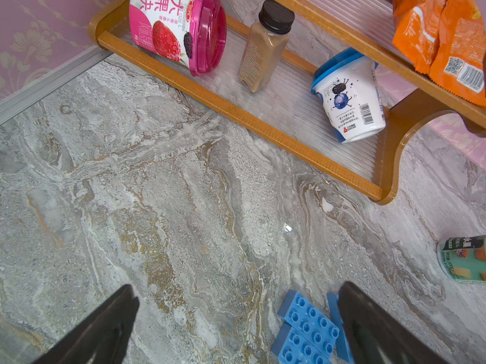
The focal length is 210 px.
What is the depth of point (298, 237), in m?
0.28
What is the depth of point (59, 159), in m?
0.24
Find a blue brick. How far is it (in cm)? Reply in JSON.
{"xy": [299, 313], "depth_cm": 23.4}
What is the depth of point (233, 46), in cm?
37.3
